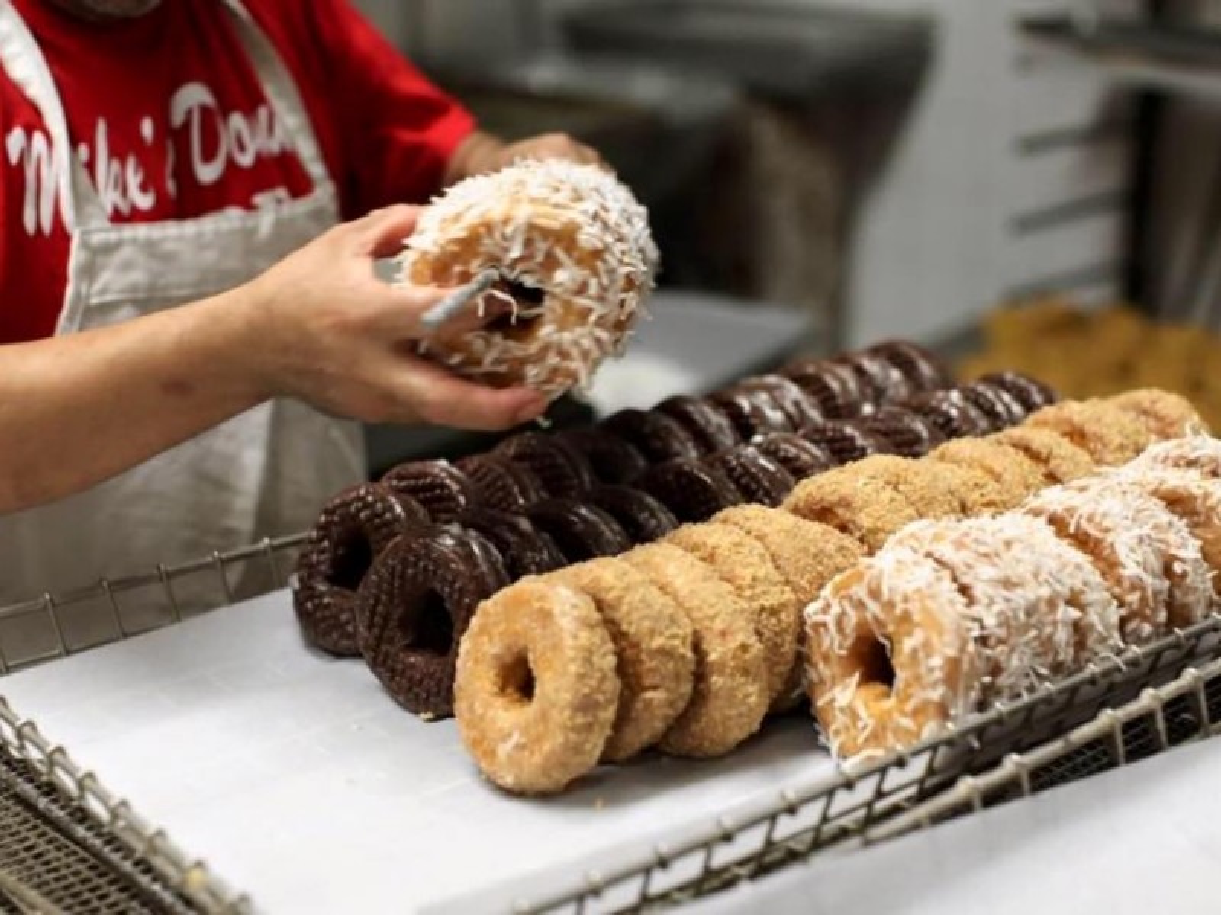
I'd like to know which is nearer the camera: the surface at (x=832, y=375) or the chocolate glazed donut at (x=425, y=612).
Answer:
The chocolate glazed donut at (x=425, y=612) is closer to the camera.
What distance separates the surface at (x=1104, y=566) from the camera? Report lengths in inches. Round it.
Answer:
Looks like 43 inches.
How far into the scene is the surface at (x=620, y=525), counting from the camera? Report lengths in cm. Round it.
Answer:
Close to 117 centimeters.
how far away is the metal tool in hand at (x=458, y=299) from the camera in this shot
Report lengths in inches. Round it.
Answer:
Its depth is about 41 inches.
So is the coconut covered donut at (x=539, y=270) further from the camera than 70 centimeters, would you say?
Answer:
Yep
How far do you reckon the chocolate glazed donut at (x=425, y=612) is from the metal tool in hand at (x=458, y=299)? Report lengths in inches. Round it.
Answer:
Looks like 6 inches.
